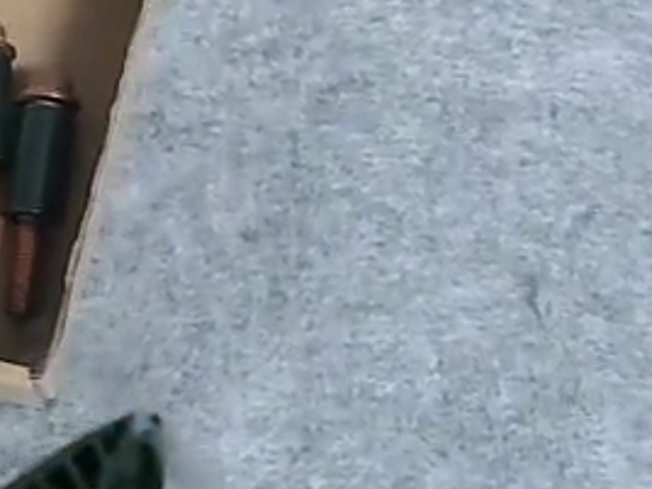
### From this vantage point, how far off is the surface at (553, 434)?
~0.336 metres

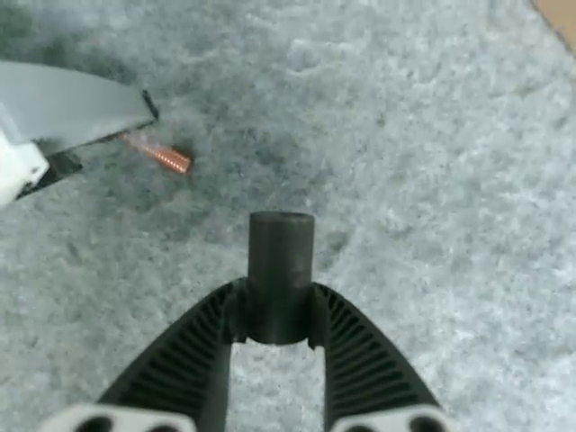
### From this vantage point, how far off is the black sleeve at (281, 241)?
~0.115 metres

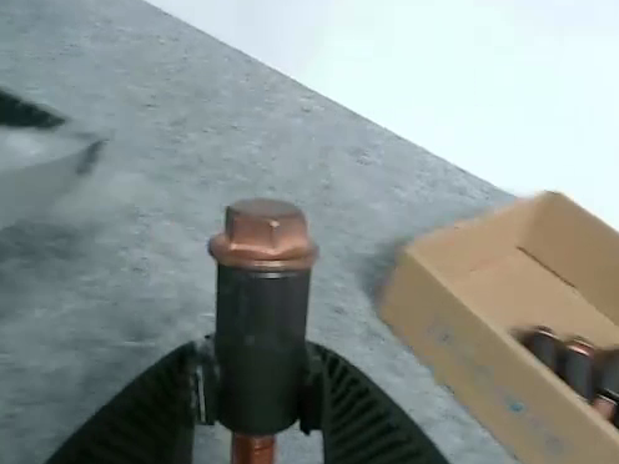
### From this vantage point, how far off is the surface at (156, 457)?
~0.089 metres

